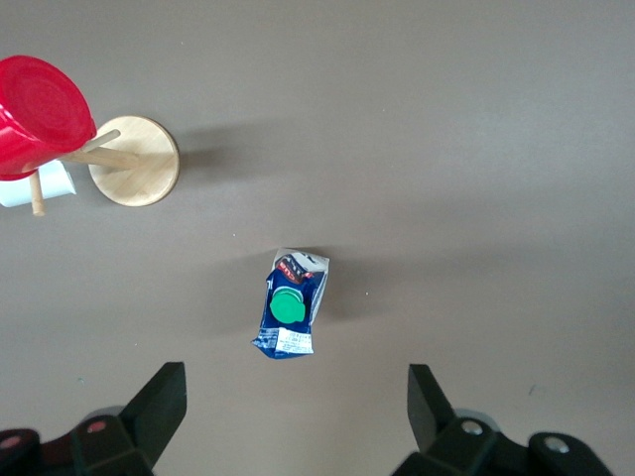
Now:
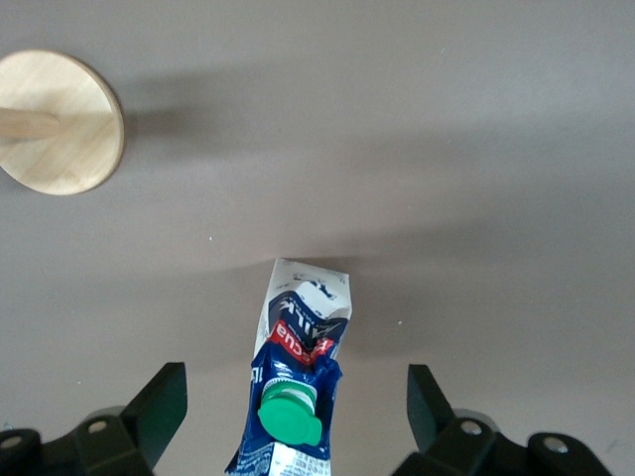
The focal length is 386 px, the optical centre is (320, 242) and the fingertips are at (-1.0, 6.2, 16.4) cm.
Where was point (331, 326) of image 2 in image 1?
[314, 275]
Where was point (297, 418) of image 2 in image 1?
[291, 305]
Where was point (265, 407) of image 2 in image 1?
[273, 300]
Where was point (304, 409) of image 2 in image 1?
[295, 299]
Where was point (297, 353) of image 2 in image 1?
[291, 279]
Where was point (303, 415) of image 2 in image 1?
[294, 302]
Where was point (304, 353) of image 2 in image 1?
[296, 280]
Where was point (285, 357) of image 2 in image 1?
[285, 278]
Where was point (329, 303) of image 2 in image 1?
[313, 265]
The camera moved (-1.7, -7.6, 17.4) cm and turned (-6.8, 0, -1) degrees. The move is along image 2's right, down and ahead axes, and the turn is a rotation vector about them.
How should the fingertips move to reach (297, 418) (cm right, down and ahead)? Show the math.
Match in image 1: (291, 305)
Lens distortion: small
With the camera's turn undone = (291, 305) rotated by (6.8, 0, 1) degrees = (291, 258)
Shift in y = 258 - 418 = -160 px
Pixels from centre = 258 - 242 = 16 px
Depth = (focal length * move down - pixels from centre * move ahead) / shift = (386 * (-7.6) - 16 * 17.4) / (-160) = (-2933.6 - 278.4) / (-160) = -3212 / (-160) = 20.1 cm
Right of the camera = (x - centre x) * depth / focal length = (297 - 320) * 20.1 / 386 = -1.2 cm
Down from the camera = (y - centre y) * depth / focal length = (418 - 242) * 20.1 / 386 = 9.2 cm
Offset = (right, down, depth) - fingertips = (-1.2, 9.2, 20.1) - (-1.0, 6.2, 16.4) = (-0.2, 3.0, 3.7) cm
Between the fingers? no
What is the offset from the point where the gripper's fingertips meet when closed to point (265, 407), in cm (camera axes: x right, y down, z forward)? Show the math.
Match in image 1: (273, 300)
Lens distortion: small
With the camera's turn undone = (273, 300) rotated by (6.8, 0, 1) degrees = (273, 253)
Shift in y = 253 - 407 = -154 px
Pixels from centre = 253 - 242 = 11 px
Depth = (focal length * move down - pixels from centre * move ahead) / shift = (386 * (-7.6) - 11 * 17.4) / (-154) = (-2933.6 - 191.4) / (-154) = -3125 / (-154) = 20.3 cm
Right of the camera = (x - centre x) * depth / focal length = (265 - 320) * 20.3 / 386 = -2.9 cm
Down from the camera = (y - centre y) * depth / focal length = (407 - 242) * 20.3 / 386 = 8.7 cm
Offset = (right, down, depth) - fingertips = (-2.9, 8.7, 20.3) - (-1.0, 6.2, 16.4) = (-1.9, 2.5, 3.9) cm
Between the fingers? no
